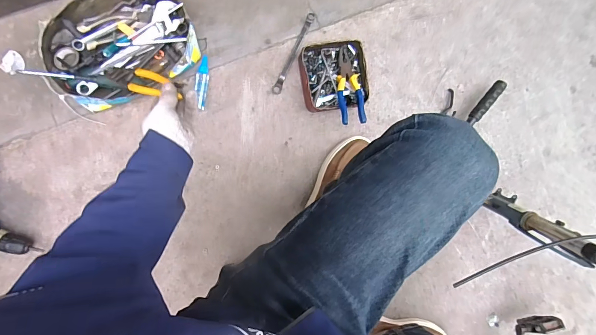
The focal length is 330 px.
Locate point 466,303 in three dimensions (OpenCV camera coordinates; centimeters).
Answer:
(45.5, 36.6, 89.2)

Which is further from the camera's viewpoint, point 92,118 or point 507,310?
point 507,310

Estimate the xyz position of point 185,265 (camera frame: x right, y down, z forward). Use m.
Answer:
(-0.267, 0.234, 0.783)

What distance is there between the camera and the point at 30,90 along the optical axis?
28.79 inches

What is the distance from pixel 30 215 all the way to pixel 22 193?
0.05 meters

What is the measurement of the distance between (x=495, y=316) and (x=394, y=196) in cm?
79.7

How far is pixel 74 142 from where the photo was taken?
74.9 cm

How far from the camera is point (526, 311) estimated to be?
2.992ft

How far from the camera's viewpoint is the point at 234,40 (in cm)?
80.6

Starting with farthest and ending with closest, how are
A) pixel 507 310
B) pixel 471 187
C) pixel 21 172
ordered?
pixel 507 310 → pixel 21 172 → pixel 471 187

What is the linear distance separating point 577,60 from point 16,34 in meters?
1.44

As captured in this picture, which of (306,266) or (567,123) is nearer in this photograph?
(306,266)

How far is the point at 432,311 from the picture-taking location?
876 millimetres

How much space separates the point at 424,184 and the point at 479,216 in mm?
680

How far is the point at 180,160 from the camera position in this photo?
0.51 metres

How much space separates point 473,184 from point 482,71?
0.71 meters

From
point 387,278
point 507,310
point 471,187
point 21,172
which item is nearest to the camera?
point 471,187

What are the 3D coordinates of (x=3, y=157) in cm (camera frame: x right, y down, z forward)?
(-64.3, -2.1, 72.2)

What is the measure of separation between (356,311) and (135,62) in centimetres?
69.1

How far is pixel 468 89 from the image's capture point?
2.952 ft

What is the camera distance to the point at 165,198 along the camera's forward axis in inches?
18.50

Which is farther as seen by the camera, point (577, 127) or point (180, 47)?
point (577, 127)

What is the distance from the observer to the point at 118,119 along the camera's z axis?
2.504 feet
